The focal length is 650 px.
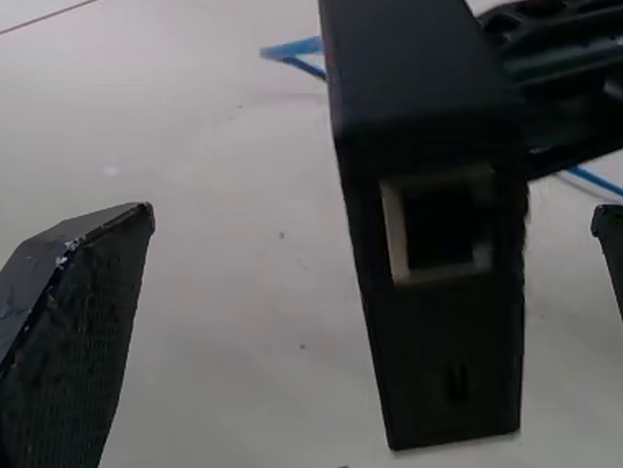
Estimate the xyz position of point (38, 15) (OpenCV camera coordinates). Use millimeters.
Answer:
(-138, -110, 316)

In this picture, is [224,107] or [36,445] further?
[224,107]

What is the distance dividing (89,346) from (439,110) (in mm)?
53

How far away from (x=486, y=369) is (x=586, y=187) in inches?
9.46

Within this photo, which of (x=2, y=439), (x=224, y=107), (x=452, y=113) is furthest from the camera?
(x=224, y=107)

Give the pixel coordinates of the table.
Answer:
(201, 156)

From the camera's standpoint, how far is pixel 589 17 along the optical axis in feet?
0.387

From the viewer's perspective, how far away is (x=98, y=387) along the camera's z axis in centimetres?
8.0

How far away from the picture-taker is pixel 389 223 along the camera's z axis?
92mm

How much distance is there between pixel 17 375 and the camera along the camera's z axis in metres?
0.062

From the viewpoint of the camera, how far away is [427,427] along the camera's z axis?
0.112 m

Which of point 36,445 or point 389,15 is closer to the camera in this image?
point 36,445

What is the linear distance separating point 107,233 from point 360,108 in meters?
0.038

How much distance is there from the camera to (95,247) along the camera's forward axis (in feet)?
0.263

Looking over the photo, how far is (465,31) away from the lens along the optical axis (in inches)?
3.90

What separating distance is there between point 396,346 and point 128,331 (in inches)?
1.58

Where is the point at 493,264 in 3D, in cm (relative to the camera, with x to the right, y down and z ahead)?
(2.7, 0.4, 9.5)

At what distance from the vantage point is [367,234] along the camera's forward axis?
3.65 inches
